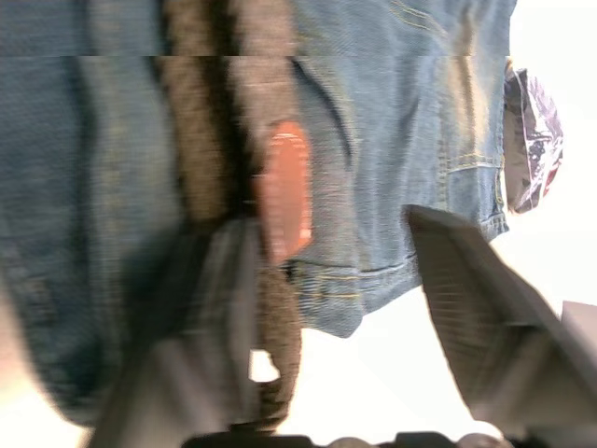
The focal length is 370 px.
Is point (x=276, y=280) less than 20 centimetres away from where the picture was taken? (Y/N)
Y

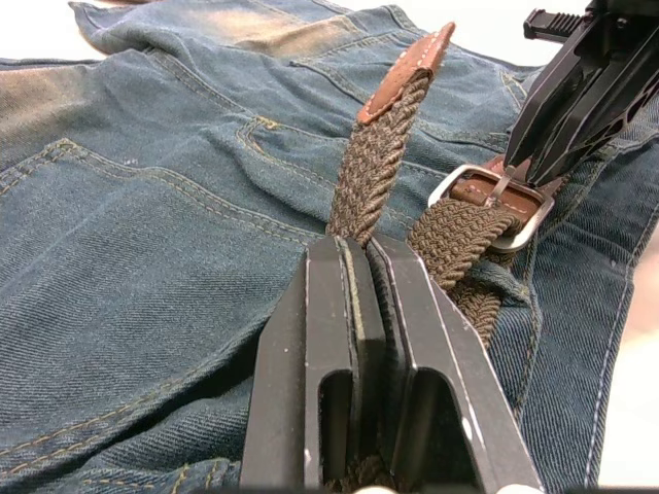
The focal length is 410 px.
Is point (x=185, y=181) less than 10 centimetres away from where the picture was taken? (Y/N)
N

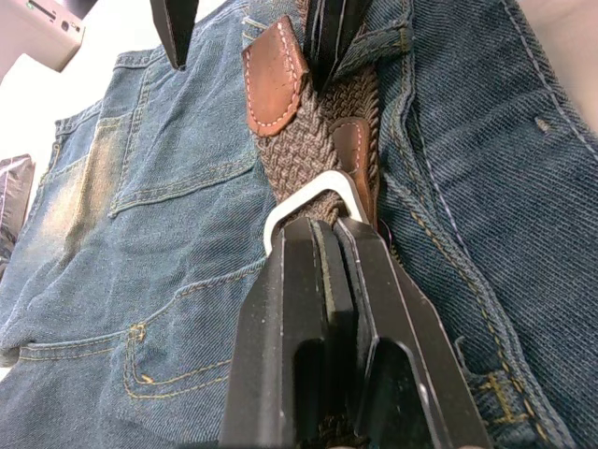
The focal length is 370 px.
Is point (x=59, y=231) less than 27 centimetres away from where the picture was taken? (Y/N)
N

